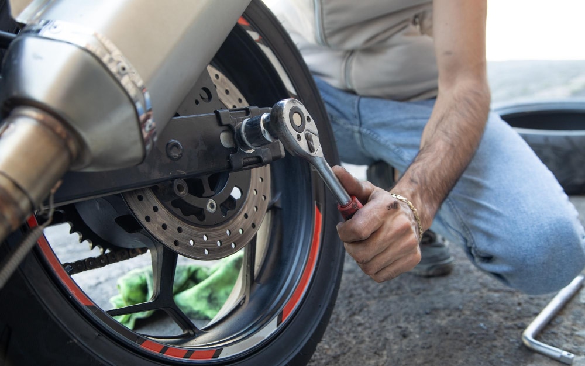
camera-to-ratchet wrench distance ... 0.788 meters
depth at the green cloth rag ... 1.242 meters
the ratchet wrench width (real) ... 0.040 meters
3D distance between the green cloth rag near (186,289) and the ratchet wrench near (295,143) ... 0.526 meters
